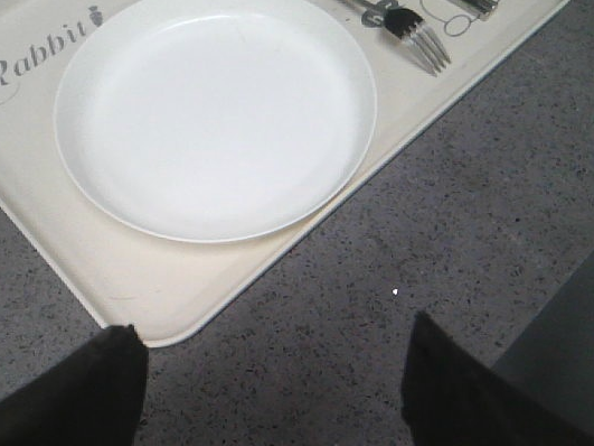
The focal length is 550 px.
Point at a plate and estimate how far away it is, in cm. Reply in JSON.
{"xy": [215, 118], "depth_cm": 33.4}
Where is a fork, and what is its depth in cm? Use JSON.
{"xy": [404, 22], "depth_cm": 34.7}
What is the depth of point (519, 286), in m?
0.288
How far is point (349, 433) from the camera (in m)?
0.258
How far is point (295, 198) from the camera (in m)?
0.307
